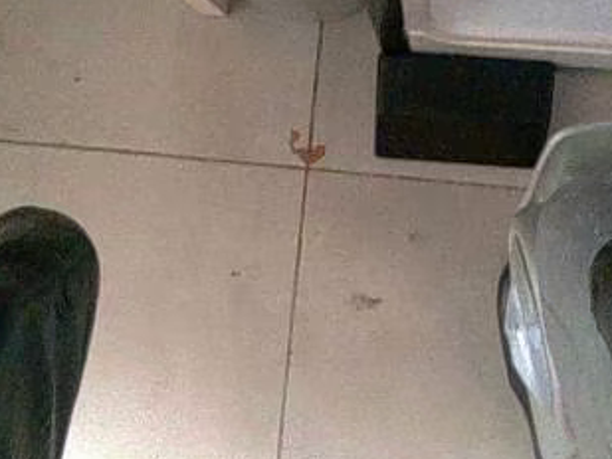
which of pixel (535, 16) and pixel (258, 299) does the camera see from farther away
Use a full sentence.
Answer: Of pixel (535, 16) and pixel (258, 299), the camera is farther from pixel (258, 299).
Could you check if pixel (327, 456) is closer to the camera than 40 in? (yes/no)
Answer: yes
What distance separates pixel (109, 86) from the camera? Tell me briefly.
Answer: The scene depth at pixel (109, 86) is 23.0 in.
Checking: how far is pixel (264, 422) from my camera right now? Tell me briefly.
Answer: Pixel (264, 422) lies at roughly 22.2 in from the camera.
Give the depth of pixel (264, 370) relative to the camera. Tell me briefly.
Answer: From the lens, pixel (264, 370) is about 22.2 in away.
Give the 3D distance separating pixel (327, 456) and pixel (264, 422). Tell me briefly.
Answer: The estimated distance from pixel (264, 422) to pixel (327, 456) is 1.9 in.
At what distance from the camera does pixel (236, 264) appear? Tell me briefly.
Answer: Pixel (236, 264) has a depth from the camera of 22.5 in.
